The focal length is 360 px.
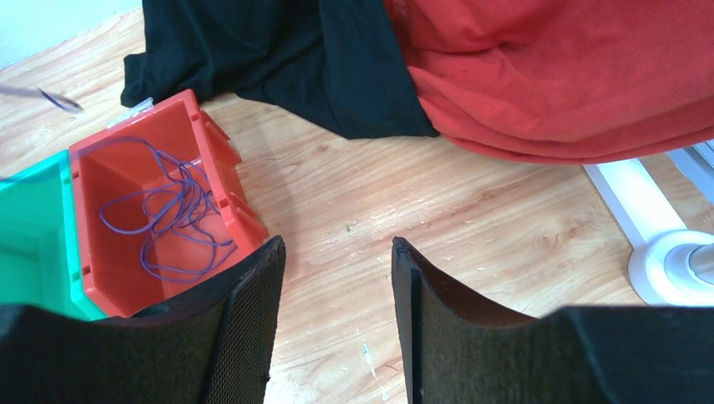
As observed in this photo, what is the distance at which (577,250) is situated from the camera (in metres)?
0.282

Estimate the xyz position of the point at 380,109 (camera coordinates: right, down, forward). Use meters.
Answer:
(0.023, -0.077, 0.310)

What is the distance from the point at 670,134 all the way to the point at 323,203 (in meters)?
0.247

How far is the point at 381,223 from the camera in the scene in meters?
0.320

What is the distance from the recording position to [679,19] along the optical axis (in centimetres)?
18.1

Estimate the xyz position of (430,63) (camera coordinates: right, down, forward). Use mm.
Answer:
(73, -129, 341)

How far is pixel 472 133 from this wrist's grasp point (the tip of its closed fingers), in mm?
162

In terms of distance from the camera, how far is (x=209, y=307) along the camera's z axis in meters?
0.076

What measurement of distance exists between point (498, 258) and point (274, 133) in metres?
0.247

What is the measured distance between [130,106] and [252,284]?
0.392m

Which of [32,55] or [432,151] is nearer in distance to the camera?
[432,151]

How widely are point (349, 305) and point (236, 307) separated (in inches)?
8.83

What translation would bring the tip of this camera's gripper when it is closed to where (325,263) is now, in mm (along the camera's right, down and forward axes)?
(-19, 36, 166)

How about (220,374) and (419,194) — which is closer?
(220,374)

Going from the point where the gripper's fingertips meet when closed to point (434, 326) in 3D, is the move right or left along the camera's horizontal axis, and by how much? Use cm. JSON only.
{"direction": "right", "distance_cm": 2.2}

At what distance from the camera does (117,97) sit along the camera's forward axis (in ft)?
1.446

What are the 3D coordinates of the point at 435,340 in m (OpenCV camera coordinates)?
(0.016, 0.027, 0.070)

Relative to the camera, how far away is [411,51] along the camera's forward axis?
340 millimetres

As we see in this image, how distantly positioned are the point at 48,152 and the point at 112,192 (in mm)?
182

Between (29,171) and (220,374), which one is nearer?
(220,374)

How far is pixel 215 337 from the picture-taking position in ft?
0.235

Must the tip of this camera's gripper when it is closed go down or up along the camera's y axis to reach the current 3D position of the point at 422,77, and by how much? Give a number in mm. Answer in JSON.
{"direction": "up", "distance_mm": 113}

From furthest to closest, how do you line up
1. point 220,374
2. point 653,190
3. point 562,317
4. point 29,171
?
point 29,171 > point 653,190 > point 220,374 > point 562,317

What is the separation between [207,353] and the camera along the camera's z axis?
2.65 inches

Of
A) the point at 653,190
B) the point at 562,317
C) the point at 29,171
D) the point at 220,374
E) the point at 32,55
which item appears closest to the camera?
the point at 562,317

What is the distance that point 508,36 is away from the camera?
31.7cm

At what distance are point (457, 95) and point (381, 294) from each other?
0.539 ft
